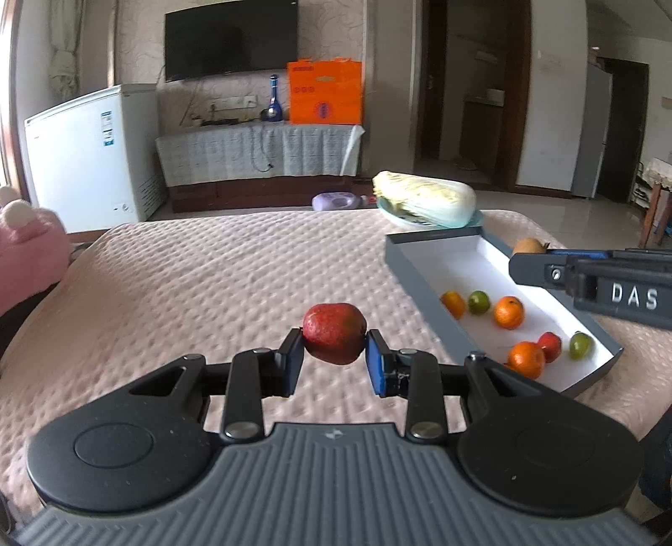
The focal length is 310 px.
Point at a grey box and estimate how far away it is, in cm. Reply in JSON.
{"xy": [424, 290], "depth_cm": 33.2}
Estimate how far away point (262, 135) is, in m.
1.640
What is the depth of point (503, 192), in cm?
246.8
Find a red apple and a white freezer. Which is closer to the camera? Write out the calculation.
Red apple: at (334, 332), depth: about 14.2 cm
White freezer: at (90, 156), depth: about 130.5 cm
Comparison: 14.2 < 130.5
Answer: red apple
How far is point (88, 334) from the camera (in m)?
0.285
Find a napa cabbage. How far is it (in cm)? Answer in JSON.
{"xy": [424, 200], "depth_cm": 53.5}
